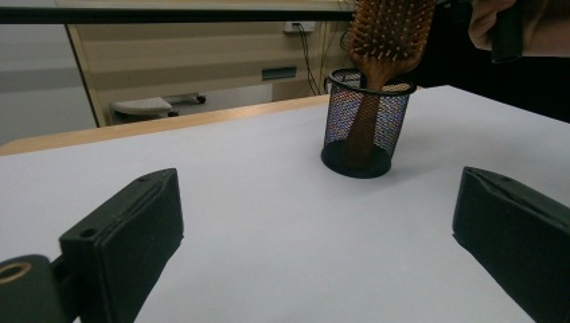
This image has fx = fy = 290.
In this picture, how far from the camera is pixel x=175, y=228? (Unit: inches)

3.5 in

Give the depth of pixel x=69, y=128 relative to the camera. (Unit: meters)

1.205 m

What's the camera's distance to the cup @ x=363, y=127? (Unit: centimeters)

29.1 cm

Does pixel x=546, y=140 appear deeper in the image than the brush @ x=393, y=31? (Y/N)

Y

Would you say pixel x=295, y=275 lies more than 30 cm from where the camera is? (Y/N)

N

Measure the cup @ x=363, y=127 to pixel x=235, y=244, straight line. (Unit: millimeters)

165 mm

